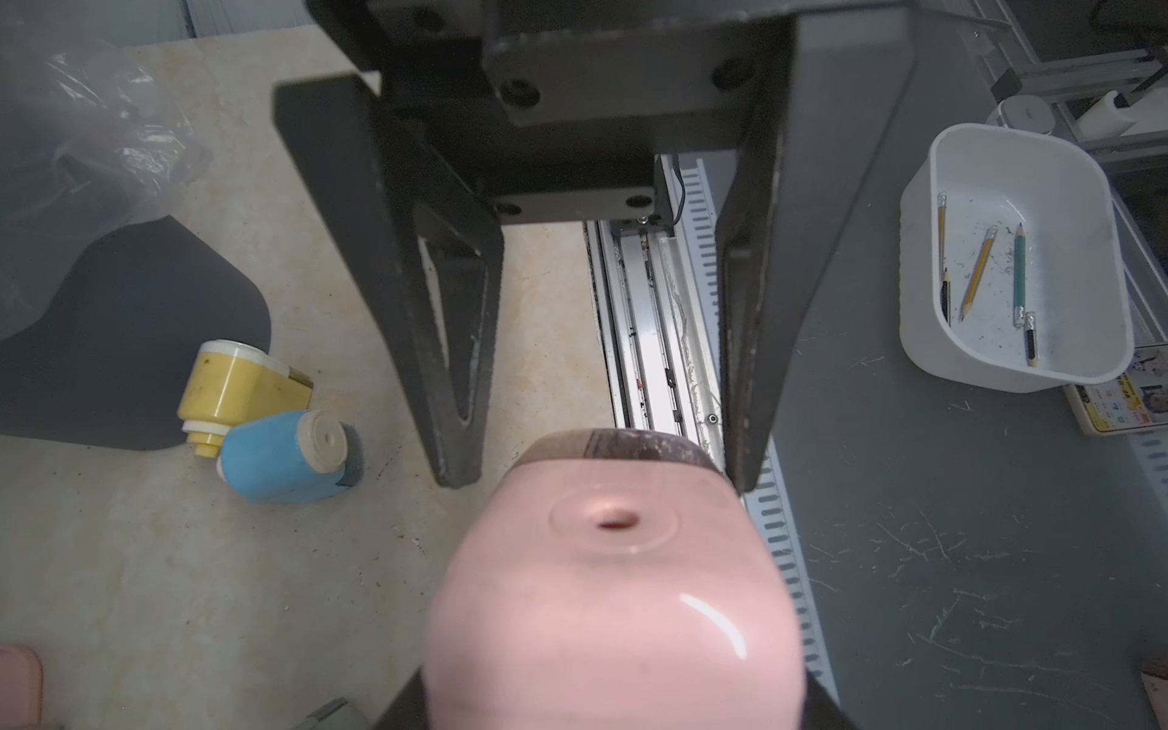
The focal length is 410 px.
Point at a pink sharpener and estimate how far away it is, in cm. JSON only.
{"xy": [612, 600], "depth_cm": 5.3}
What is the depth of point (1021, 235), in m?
0.404
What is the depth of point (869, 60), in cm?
6.2
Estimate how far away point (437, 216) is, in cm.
9.6
